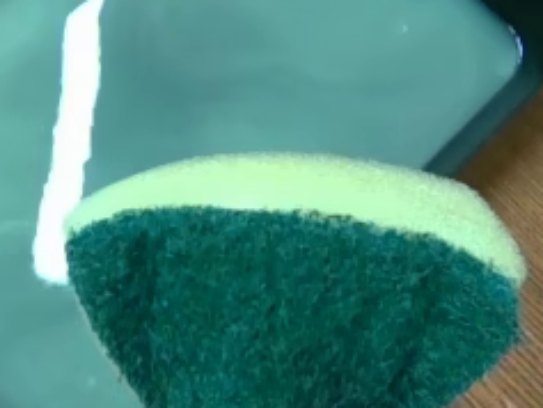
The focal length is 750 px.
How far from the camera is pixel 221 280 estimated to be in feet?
0.268

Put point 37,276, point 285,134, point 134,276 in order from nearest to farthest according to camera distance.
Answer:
point 134,276 < point 37,276 < point 285,134

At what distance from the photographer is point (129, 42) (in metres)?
0.284

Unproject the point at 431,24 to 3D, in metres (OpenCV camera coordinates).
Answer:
(0.063, -0.070, 0.295)

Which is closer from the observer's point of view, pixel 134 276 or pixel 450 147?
pixel 134 276

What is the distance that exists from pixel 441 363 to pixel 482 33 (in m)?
0.233

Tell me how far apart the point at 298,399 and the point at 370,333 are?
1.1 centimetres

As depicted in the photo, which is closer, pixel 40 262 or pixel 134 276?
pixel 134 276

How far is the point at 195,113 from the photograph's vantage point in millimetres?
278

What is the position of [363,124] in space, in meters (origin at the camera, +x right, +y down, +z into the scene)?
(0.034, -0.030, 0.282)

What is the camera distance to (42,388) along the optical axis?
0.248m

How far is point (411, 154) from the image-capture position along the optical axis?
28.1 centimetres

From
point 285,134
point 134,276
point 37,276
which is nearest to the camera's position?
point 134,276

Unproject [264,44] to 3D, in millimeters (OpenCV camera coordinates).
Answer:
(-3, -61, 288)

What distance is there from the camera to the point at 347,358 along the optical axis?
86 mm

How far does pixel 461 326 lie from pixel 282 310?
21 mm

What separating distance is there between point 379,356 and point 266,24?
222 mm

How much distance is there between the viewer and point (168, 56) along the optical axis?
0.931 feet

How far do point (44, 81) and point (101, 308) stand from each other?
0.693 ft

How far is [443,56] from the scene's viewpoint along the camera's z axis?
29.2 centimetres

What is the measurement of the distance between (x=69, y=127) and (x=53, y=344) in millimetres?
79

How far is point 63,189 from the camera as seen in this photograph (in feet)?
0.875
